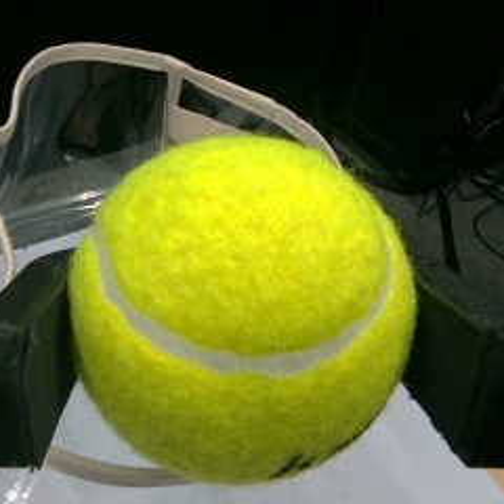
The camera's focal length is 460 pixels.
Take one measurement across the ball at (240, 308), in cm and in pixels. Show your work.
Physical span ~ 5.9 cm
Edge pixels: (72, 308), (414, 308)
Apparent span = 414 - 72 = 342 px
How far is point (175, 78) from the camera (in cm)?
29.9
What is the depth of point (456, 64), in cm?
131.7
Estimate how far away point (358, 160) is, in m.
1.70
